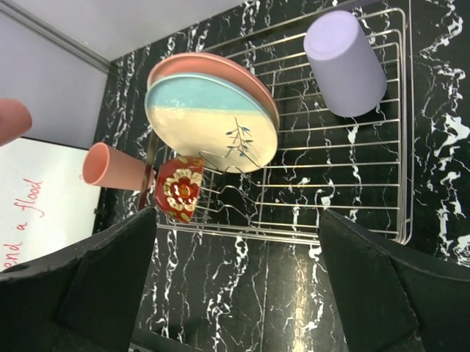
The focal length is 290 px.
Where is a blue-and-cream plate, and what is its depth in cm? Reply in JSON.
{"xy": [201, 114], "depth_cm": 41.4}
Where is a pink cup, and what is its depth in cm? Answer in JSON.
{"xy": [108, 168], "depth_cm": 54.0}
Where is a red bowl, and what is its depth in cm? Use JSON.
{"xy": [180, 175], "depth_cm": 43.4}
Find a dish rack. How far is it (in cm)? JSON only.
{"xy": [276, 203], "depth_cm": 47.0}
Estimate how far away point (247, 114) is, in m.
0.388
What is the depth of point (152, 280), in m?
0.580
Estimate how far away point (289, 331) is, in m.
0.413
